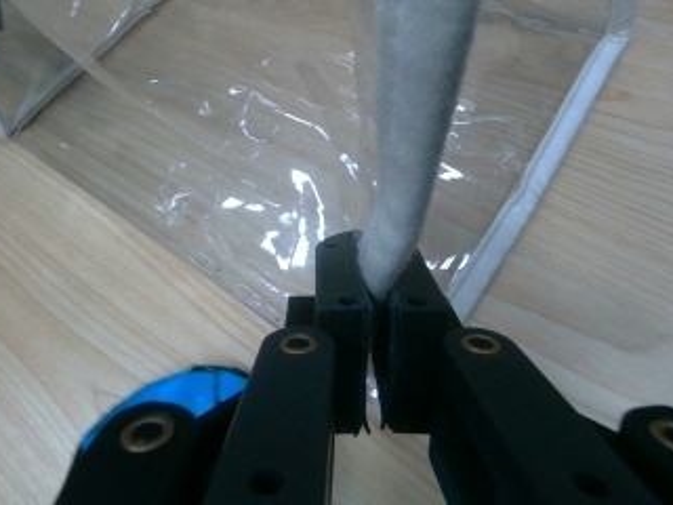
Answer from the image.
> what's the real distance the spot at pixel x=520, y=419 to the spot at pixel x=613, y=163
[cm] No need to be exact. Just the number.
17
> what's the real distance the spot at pixel x=592, y=200 to the spot at pixel x=438, y=253
[cm] No need to be exact. Just the number.
6
> what's the real distance the spot at pixel x=261, y=106 to the spot at pixel x=139, y=87
[cm] No need to be exact. Just the number.
7
